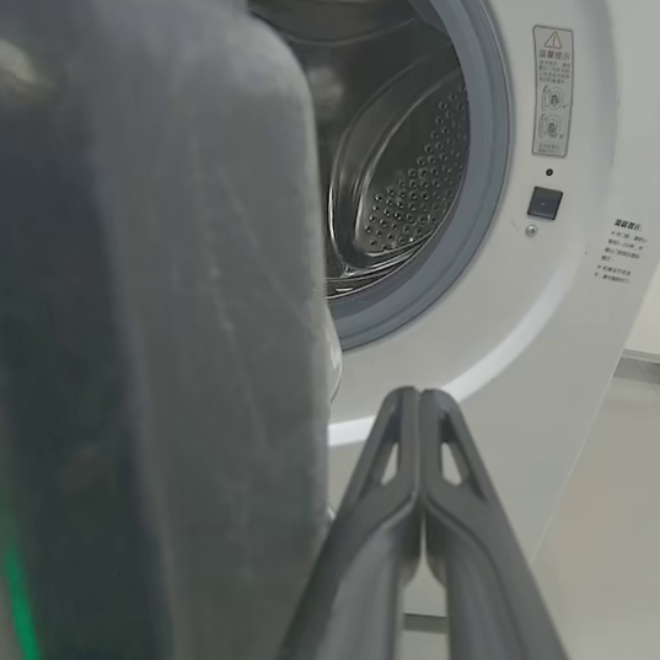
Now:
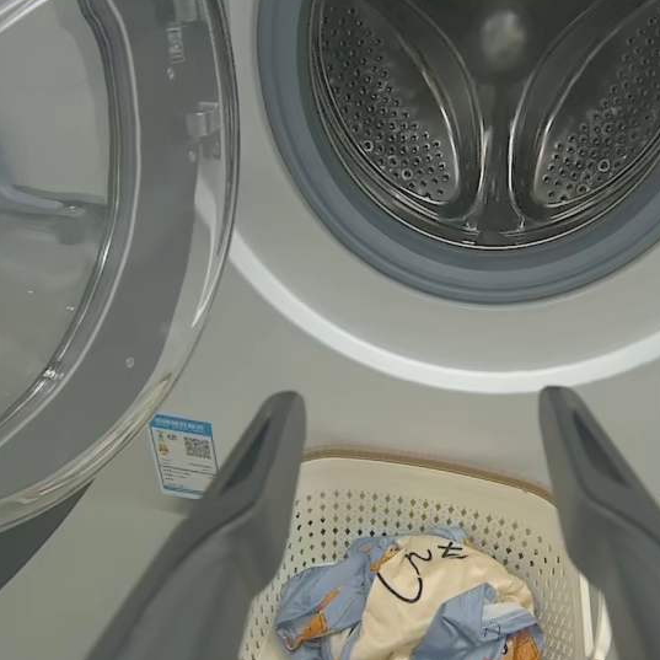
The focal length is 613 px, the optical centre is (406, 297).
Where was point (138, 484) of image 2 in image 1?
out of view
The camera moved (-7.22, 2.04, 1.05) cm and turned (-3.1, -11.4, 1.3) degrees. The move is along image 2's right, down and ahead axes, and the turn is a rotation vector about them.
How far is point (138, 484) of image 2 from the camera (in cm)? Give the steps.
In image 1: out of view, so can't triangulate
Depth: about 67.1 cm
